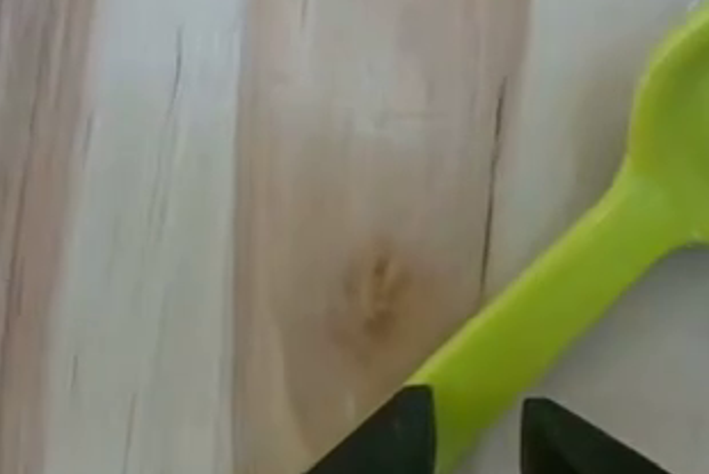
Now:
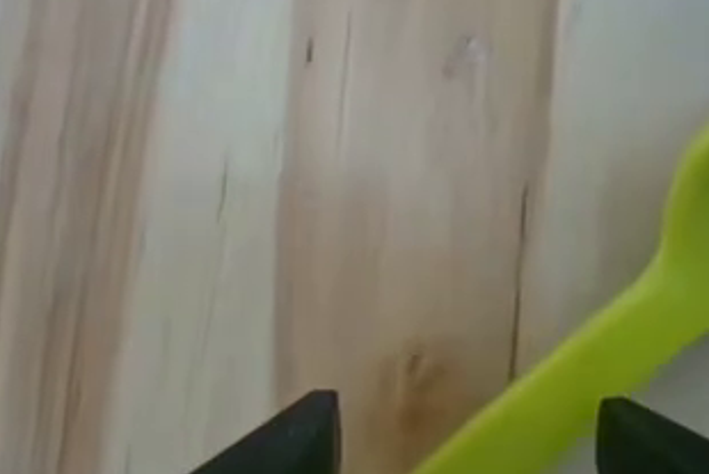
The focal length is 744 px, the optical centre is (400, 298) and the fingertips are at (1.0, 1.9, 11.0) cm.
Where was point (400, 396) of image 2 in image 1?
[366, 301]
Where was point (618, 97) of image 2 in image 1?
out of view
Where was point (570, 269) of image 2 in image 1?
[547, 170]
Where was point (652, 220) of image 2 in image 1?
[624, 126]
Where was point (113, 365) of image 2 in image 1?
[58, 260]
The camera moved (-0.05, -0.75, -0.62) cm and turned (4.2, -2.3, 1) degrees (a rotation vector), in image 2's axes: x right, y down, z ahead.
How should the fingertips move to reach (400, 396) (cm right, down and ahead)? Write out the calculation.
Match in image 1: (366, 301)
Lens distortion: small
Without the rotation = (366, 301) rotated by (-4.2, 2.3, -1) degrees = (396, 356)
Parallax in y = 356 - 396 = -40 px
Pixels from centre = 356 - 298 = 58 px
Depth = (focal length · move down - pixels from centre · move ahead) / parallax = (744 · (-0.75) - 58 · (-0.62)) / (-40) = (-558 - (-35.96)) / (-40) = -522.04 / (-40) = 13.1 cm
Right of the camera = (x - centre x) · depth / focal length = (400 - 400) · 13.1 / 744 = 0.0 cm
Down from the camera = (y - centre y) · depth / focal length = (396 - 298) · 13.1 / 744 = 1.7 cm
Offset = (right, down, depth) - fingertips = (0.0, 1.7, 13.1) - (1.0, 1.9, 11.0) = (-1.0, -0.2, 2.1) cm
Would the fingertips close on that exact spot? no
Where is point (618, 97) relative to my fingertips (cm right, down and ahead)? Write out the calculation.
Match in image 1: out of view, so can't triangulate
Depth by eye ≈ 12.8 cm
Right of the camera = (x - centre x) · depth / focal length = (618 - 400) · 12.8 / 744 = 3.8 cm
Down from the camera = (y - centre y) · depth / focal length = (97 - 298) · 12.8 / 744 = -3.5 cm
Offset = (right, down, depth) - fingertips = (3.8, -3.5, 12.8) - (1.0, 1.9, 11.0) = (2.8, -5.4, 1.8) cm
Would the fingertips close on that exact spot? no
